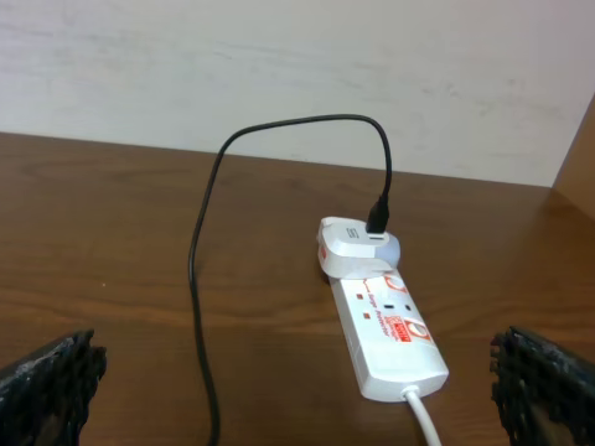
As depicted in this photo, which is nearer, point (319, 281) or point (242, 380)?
point (242, 380)

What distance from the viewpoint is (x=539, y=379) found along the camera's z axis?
0.247 ft

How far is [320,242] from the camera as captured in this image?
0.363 m

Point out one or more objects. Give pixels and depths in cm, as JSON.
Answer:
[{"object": "socket", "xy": [392, 328], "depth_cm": 30.3}]

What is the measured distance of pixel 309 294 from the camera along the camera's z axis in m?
0.361

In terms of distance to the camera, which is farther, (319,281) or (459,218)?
(459,218)

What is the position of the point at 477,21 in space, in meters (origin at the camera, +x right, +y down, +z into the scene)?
(0.249, -0.279, 0.557)

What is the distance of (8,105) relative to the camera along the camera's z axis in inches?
21.27

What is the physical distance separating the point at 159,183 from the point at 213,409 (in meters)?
0.321

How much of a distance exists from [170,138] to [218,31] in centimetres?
16.6

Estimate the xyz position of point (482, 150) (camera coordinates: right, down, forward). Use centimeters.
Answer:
(30.2, -11.8, 66.2)

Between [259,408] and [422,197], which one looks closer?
[259,408]

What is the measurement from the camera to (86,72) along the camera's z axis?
1.742 feet

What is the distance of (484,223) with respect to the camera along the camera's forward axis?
52.2 centimetres

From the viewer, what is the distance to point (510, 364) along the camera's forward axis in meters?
0.085

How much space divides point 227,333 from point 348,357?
95 mm

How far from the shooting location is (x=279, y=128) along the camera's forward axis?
1.983 feet

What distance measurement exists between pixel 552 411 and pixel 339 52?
21.86 inches
